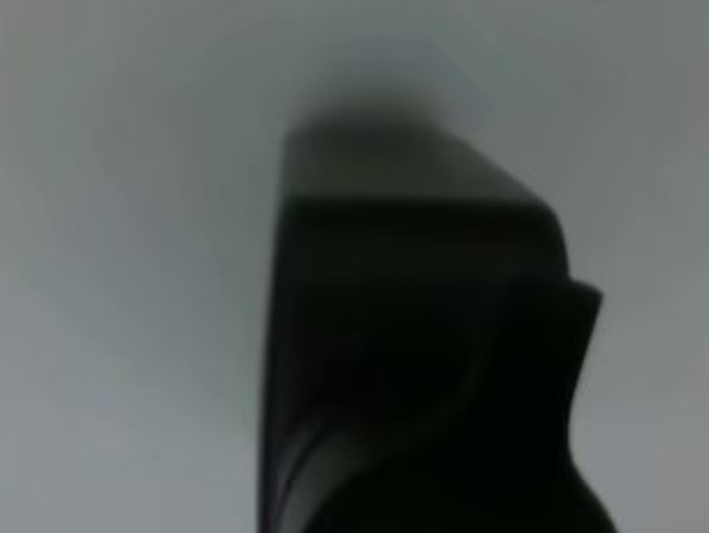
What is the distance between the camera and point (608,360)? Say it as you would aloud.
two hundred sixty-five millimetres
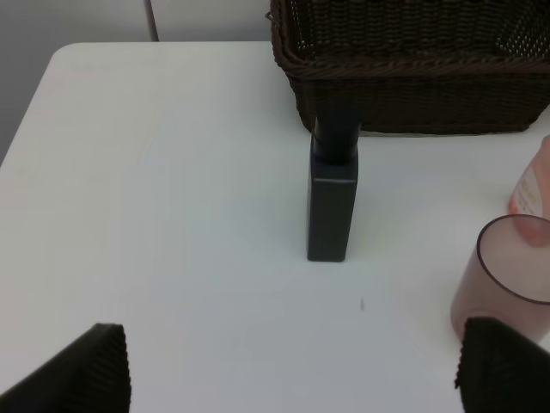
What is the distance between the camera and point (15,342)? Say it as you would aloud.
four hundred seven millimetres
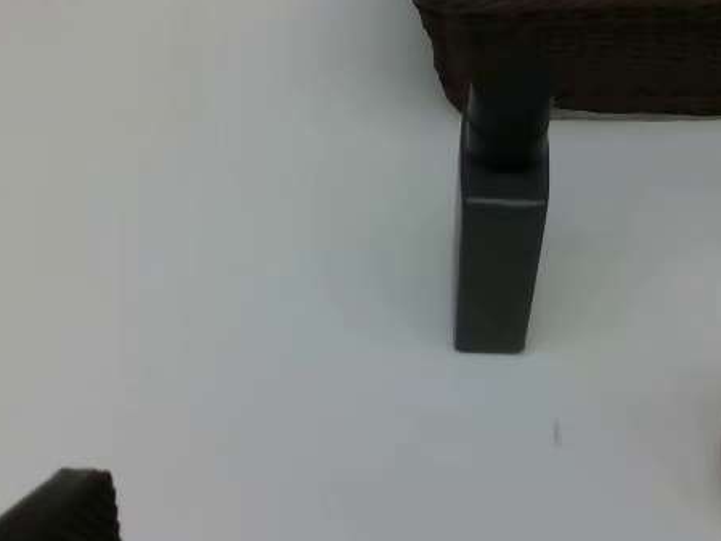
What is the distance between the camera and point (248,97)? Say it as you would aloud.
five hundred sixty-seven millimetres
